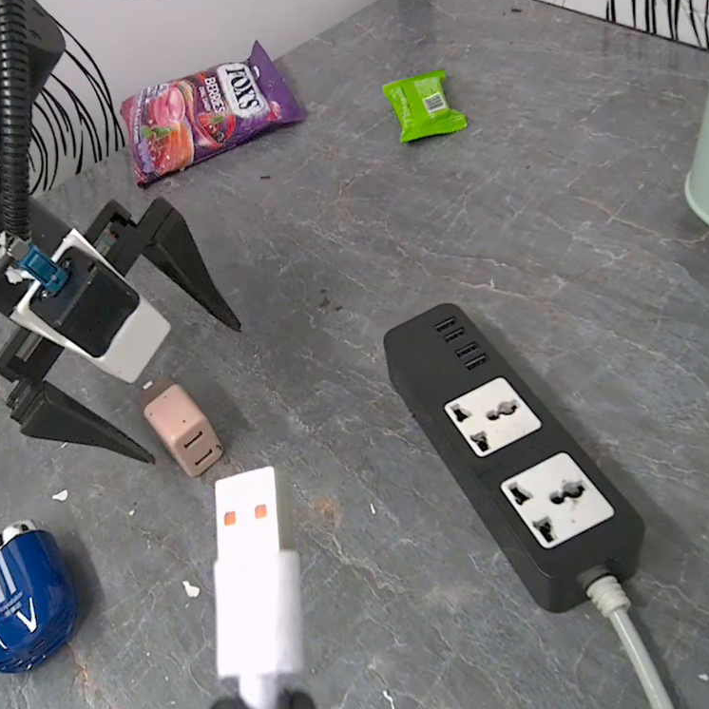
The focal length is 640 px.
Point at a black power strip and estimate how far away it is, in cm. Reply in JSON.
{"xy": [565, 526], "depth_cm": 27.2}
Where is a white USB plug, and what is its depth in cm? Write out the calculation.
Position in the image: (255, 539)
Edge pixels: (217, 605), (300, 603)
Apparent span = sqrt((300 - 217)**2 + (605 - 603)**2) = 83 px
Real span ~ 1.2 cm
Depth = focal length * real span / apparent span = 640 * 1.2 / 83 = 9.3 cm
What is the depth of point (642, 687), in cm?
25.5
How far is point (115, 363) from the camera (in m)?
0.269
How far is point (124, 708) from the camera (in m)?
0.311
